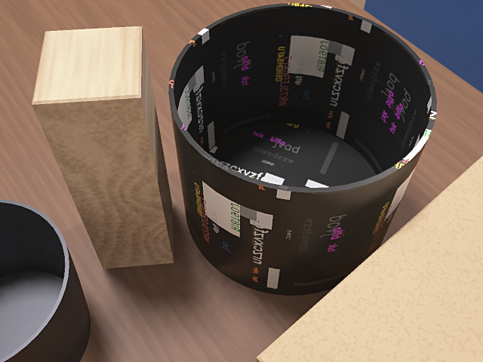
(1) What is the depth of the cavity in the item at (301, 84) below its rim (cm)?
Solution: ~8.2 cm
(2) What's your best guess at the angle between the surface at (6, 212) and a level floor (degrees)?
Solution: ~87 degrees
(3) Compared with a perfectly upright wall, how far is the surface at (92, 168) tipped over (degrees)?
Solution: ~0 degrees
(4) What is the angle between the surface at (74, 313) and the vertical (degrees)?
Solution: ~4 degrees
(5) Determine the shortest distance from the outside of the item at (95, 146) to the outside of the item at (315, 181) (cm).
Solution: ~0.7 cm
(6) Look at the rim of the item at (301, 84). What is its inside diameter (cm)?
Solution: ~10.6 cm
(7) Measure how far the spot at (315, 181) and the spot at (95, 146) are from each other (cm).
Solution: ~13.8 cm
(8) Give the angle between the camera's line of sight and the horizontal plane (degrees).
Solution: ~54 degrees
